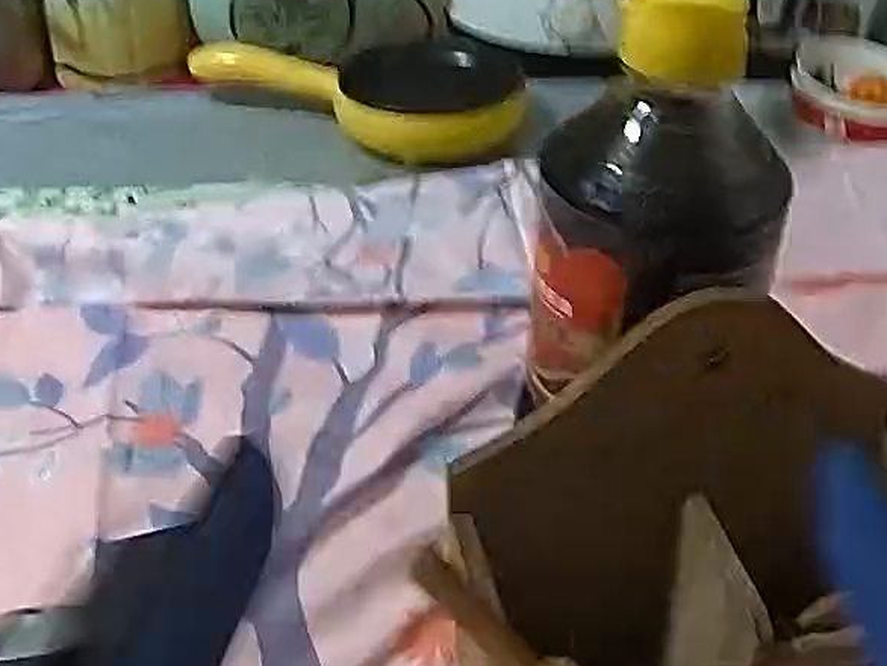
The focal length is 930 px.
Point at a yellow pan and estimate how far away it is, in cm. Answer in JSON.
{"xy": [427, 99], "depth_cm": 70.2}
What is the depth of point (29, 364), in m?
0.460
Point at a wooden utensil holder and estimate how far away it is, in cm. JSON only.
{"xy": [713, 398], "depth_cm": 25.3}
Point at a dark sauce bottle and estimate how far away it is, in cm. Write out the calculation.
Pixel: (663, 186)
Opposite edges: (540, 183), (788, 199)
Size in pixels = √((788 - 540)² + (199 - 183)²) = 249 px
True size ≈ 7.1 cm
Depth = focal length × true size / size in pixels = 930 × 7.1 / 249 = 26.5 cm
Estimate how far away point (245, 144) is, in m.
0.702
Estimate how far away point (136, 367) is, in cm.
46.8
